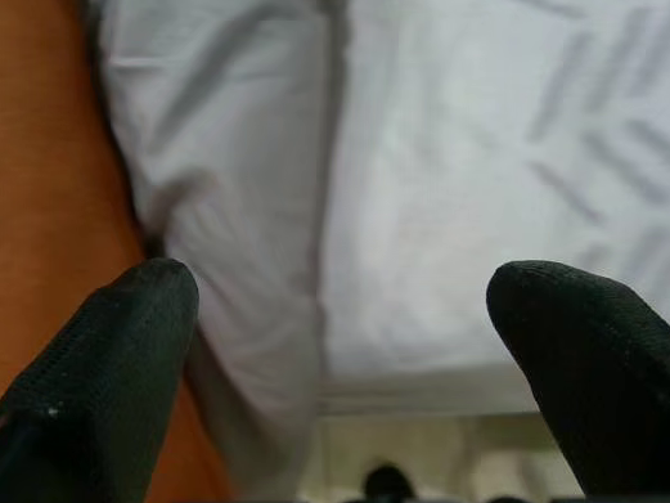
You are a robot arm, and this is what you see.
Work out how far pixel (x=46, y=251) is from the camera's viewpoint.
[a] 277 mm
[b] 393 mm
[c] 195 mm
c
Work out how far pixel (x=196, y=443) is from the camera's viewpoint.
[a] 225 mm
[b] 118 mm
a
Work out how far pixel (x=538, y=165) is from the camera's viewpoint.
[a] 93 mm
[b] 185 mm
b
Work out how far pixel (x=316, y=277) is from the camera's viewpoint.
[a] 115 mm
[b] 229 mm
b
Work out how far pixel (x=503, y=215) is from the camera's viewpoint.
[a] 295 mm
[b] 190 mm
b
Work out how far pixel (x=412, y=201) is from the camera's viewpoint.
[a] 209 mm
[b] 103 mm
a
